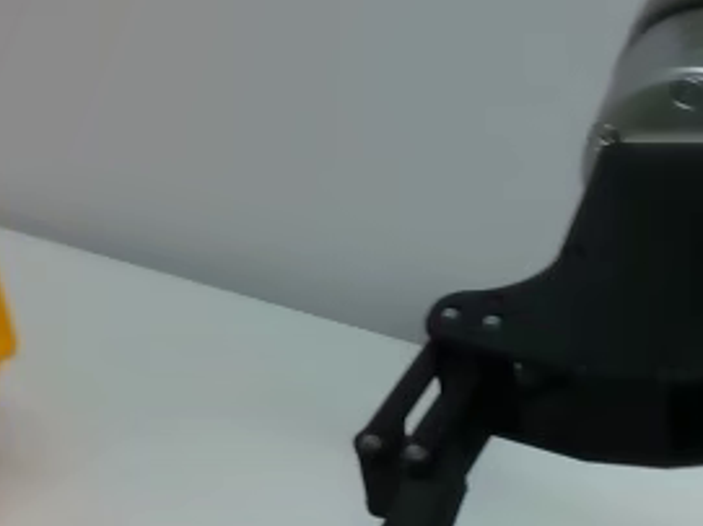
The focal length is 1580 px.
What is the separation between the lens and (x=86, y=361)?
26.44 inches

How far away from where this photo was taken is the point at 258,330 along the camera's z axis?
2.514ft

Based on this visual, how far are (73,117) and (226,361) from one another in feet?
0.646

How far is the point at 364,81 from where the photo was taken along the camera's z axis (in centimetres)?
80.9

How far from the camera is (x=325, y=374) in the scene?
725 millimetres

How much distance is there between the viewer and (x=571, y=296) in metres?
0.391

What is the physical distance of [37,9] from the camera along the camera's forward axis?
2.696 feet

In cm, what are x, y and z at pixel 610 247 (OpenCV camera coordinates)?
(6.4, -0.4, 39.5)

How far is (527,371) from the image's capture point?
0.391 meters

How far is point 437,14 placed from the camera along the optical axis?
2.613 feet

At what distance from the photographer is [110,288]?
0.776 meters

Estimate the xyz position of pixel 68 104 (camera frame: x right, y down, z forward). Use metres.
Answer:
(-0.149, -0.084, 0.832)

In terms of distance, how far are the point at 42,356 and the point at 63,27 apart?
22.9 cm

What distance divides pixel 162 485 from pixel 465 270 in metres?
0.304

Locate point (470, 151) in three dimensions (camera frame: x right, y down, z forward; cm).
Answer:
(6.1, -5.7, 81.3)

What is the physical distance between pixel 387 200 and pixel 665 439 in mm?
453

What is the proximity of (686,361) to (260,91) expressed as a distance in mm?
475

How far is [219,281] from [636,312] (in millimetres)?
483
